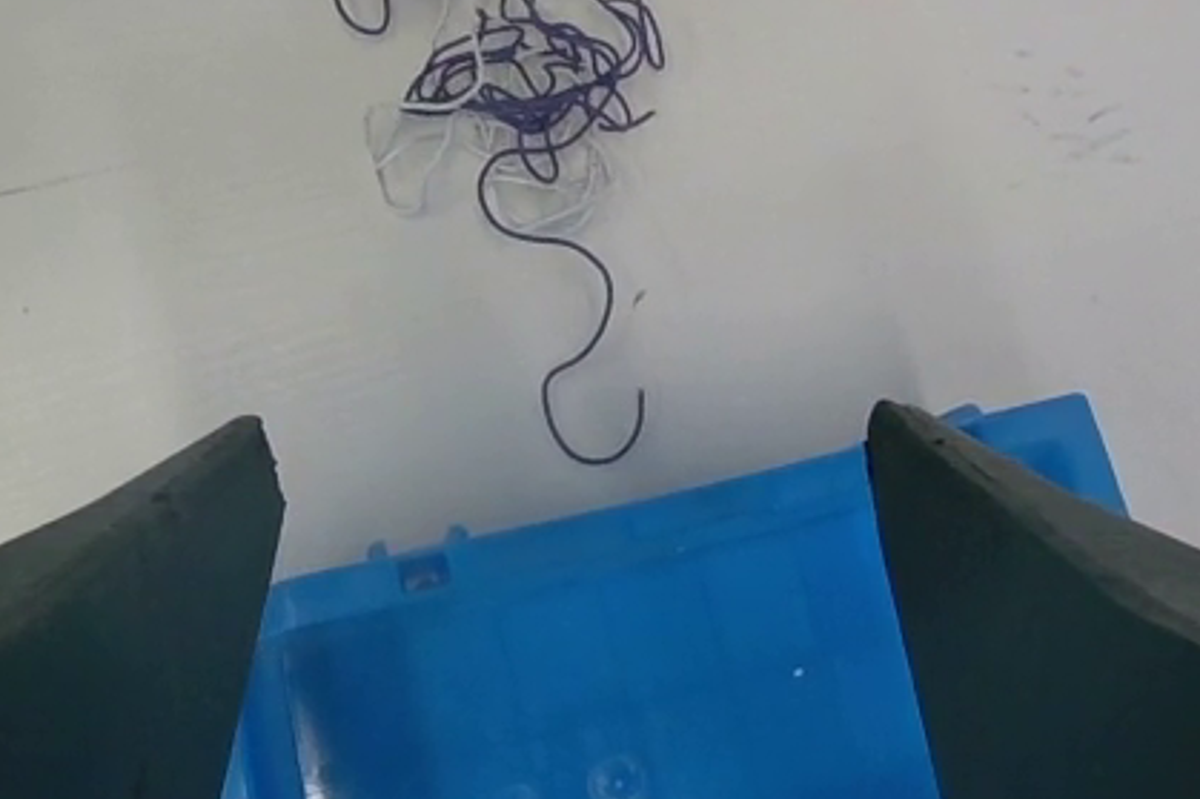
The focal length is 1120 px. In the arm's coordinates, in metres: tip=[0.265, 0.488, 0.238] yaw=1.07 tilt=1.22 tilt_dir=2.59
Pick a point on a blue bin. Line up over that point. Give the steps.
Blue bin: at (611, 743)
Where the gripper would land: (508, 540)
Gap right in the picture: about 0.041 m
Gap up in the picture: about -0.048 m
Picture right, in the arm's axes = (cos(yaw), sin(yaw)) = (cos(1.07), sin(1.07)) = (0.480, 0.877)
Picture up, in the arm's axes = (-sin(yaw), cos(yaw)) = (-0.877, 0.480)
Move = gap right * picture right + gap up * picture up = 0.041 * (0.480, 0.877) + (-0.048) * (-0.877, 0.480) = (0.062, 0.013) m
New position = tip + move = (0.265, 0.488) + (0.062, 0.013) = (0.327, 0.501) m
Length of the move = sqrt(0.062^2 + 0.013^2) = 0.063 m
Lined up before the move (within 0.02 m)? 0.063 >= 0.02, so no
